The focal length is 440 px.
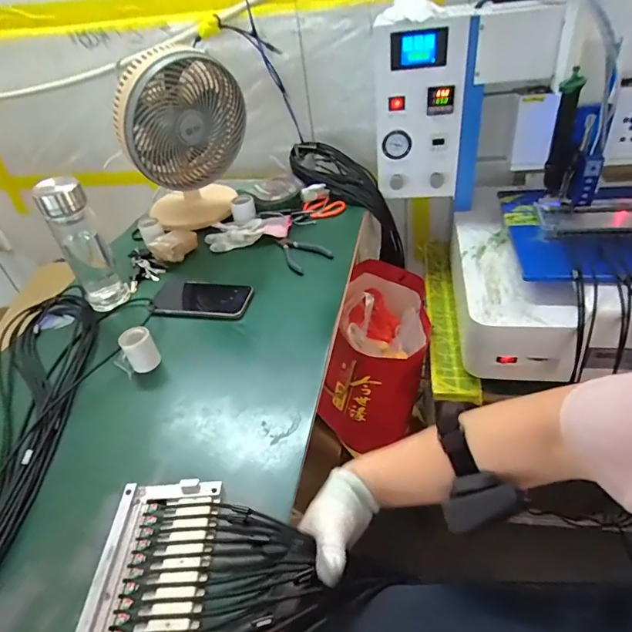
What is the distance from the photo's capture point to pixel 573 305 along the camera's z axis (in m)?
0.678

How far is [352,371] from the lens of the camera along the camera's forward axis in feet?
2.583

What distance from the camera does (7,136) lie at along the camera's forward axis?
1.369 meters

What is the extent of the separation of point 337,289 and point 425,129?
375 millimetres

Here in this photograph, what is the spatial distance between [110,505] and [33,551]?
0.076 meters

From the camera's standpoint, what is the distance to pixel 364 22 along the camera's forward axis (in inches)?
37.29

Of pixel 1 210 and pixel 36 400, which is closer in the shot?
pixel 36 400

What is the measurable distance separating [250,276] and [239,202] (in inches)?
8.32

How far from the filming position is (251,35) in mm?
1013

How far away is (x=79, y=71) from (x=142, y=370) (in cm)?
102.6

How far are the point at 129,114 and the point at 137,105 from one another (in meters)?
0.020

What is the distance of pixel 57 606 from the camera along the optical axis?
15.44 inches

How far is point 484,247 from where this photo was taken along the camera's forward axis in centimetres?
82.8

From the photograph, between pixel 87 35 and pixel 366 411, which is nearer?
pixel 366 411

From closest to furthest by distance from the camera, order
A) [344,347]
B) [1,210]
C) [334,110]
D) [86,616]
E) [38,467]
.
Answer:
[86,616] < [38,467] < [344,347] < [334,110] < [1,210]

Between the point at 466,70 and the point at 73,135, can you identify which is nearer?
the point at 466,70

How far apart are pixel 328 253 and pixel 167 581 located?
0.530 m

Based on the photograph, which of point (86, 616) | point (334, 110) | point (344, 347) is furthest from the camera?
point (334, 110)

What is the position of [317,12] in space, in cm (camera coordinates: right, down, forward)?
(0.4, -65.5, 95.6)

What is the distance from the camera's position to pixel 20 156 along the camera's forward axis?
1.408 m

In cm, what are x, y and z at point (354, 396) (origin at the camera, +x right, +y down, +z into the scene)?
(7.1, 15.1, 82.9)

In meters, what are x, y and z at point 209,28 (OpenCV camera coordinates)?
(-0.240, -0.646, 0.998)

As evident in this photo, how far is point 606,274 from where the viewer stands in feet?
2.174
